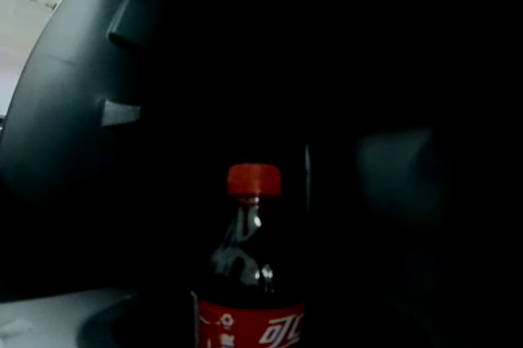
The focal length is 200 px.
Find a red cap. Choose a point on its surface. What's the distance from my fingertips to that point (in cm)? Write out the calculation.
Where the fingertips would meet: pixel (236, 272), depth ~ 10.7 cm
Red cap: pixel (253, 180), depth ~ 9.9 cm
Ahead = object depth - fingertip depth = 9.9 - 10.7 = -0.8 cm
Right of the fingertips ~ 0.9 cm
Down from the fingertips ~ -5.1 cm
Straight-line distance = sqrt(ahead**2 + right**2 + down**2) = sqrt((-0.8)**2 + 0.9**2 + (-5.1)**2) = 5.2 cm
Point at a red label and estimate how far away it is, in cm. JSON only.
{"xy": [250, 336], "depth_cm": 6.9}
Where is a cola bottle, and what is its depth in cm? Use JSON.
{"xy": [250, 292], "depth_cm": 7.2}
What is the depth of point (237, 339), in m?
0.069
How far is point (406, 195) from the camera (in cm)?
21.1
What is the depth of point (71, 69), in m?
0.083
